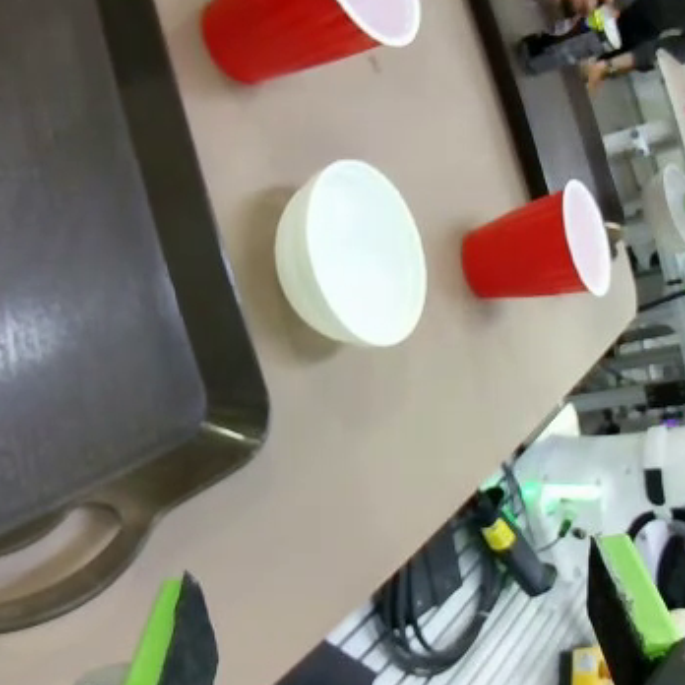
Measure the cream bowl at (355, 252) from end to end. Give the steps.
Actual size ≈ 11.1 cm
Edge pixels: (350, 160), (350, 343)
Size in the image = 343 - 160 = 183 px
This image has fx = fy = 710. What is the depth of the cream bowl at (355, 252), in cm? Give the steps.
Distance from the camera = focal length × actual size / size in the image = 710 × 11.1 / 183 = 43.1 cm
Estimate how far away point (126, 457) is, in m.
0.330
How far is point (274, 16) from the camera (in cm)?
37.4
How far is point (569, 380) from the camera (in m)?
0.748
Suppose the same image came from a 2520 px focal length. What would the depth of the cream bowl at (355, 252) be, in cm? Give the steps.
Distance from the camera = focal length × actual size / size in the image = 2520 × 11.1 / 183 = 152.9 cm
